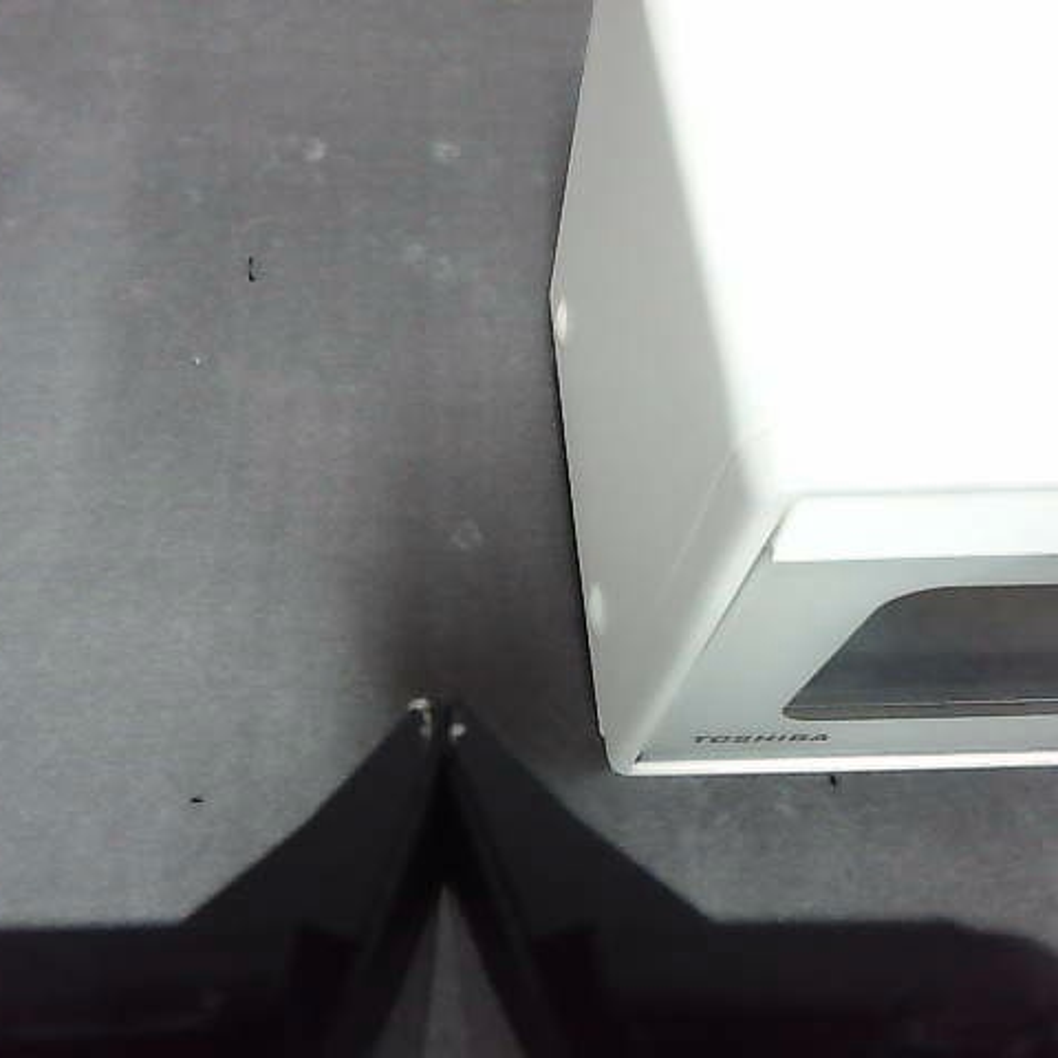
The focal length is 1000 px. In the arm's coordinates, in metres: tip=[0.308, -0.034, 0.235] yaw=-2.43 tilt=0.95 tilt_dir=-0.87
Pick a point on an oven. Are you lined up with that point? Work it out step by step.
Oven: pixel (823, 289)
Spot straight below the gripper: (440, 1036)
Offset right in the image ≈ 0.072 m
Offset up in the image ≈ 0.099 m
Image right, in the arm's axes = (cos(yaw), sin(yaw)) = (cos(-2.43), sin(-2.43)) = (-0.757, -0.653)
Image up, in the arm's axes = (-sin(yaw), cos(yaw)) = (0.653, -0.757)
Move = offset right × image right + offset up × image up = 0.072 × (-0.757, -0.653) + 0.099 × (0.653, -0.757) = (0.010, -0.122) m
Goal = tip + move = (0.308, -0.034) + (0.010, -0.122) = (0.318, -0.156) m
Distance to move = √(0.010² + (-0.122)²) = 0.122 m
Lined up (within 0.02 m)? 0.122 ≥ 0.02, so no
